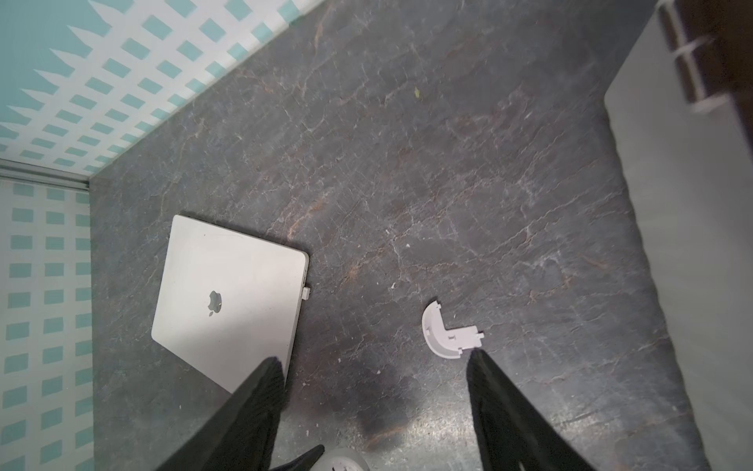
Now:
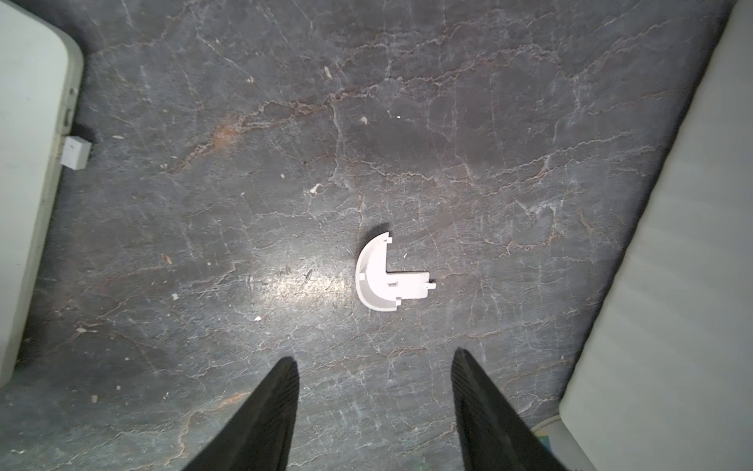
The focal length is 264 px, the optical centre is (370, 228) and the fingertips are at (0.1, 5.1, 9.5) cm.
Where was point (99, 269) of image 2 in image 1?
[311, 347]
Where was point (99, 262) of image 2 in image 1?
[311, 343]
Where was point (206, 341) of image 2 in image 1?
[355, 390]
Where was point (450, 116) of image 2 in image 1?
[451, 228]
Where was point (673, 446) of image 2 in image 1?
out of view
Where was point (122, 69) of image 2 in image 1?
[319, 257]
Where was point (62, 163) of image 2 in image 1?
[302, 298]
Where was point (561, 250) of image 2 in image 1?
[585, 288]
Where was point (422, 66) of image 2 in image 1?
[427, 212]
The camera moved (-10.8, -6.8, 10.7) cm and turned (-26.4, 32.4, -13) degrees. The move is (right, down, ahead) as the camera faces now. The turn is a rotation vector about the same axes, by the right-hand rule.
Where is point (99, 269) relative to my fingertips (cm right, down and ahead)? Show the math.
Match in image 1: (311, 347)
Lens distortion: small, but non-square pixels can throw off triangulation
Depth by eye ~ 16.0 cm
Right of the camera = (x - centre x) * depth / focal length = (99 - 370) * 16.0 / 264 = -16.4 cm
Down from the camera = (y - centre y) * depth / focal length = (269 - 228) * 16.0 / 264 = 2.5 cm
From the fingertips = (right, down, depth) - fingertips = (-16.4, 2.5, 16.0) - (0.1, 5.1, 9.5) = (-16.5, -2.6, 6.5) cm
Between the fingers? no
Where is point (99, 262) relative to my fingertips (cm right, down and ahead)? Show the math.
Match in image 1: (311, 343)
Lens distortion: small, but non-square pixels can throw off triangulation
Depth by eye ~ 15.9 cm
Right of the camera = (x - centre x) * depth / focal length = (99 - 370) * 15.9 / 264 = -16.3 cm
Down from the camera = (y - centre y) * depth / focal length = (262 - 228) * 15.9 / 264 = 2.0 cm
From the fingertips = (right, down, depth) - fingertips = (-16.3, 2.0, 15.9) - (0.1, 5.1, 9.5) = (-16.4, -3.1, 6.4) cm
Between the fingers? no
